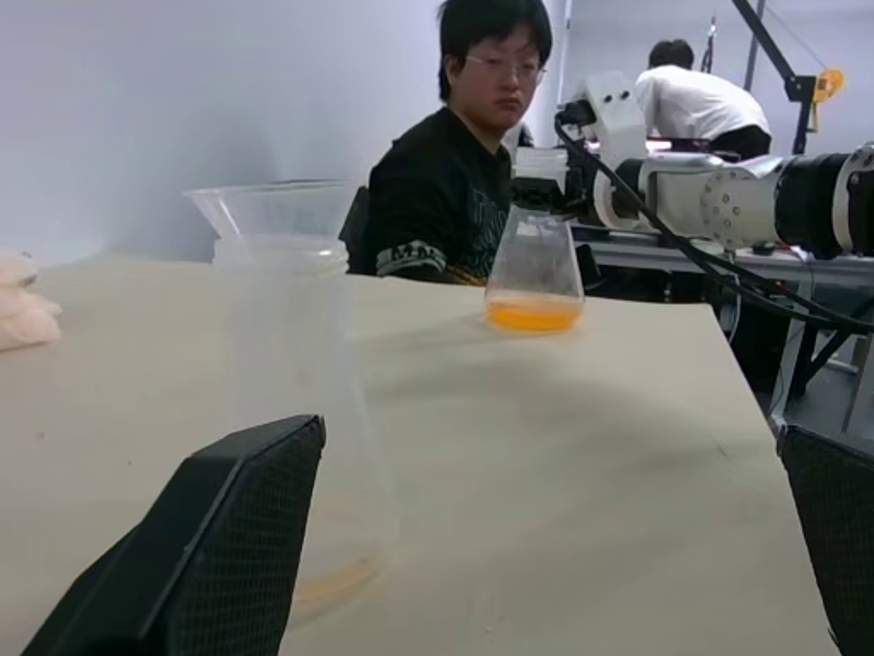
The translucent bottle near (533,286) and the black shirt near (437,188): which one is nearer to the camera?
The closer one is the translucent bottle.
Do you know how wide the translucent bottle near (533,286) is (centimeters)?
I'd say 7.4 centimeters.
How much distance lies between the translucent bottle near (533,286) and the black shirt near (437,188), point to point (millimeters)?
Estimated: 513 millimeters.
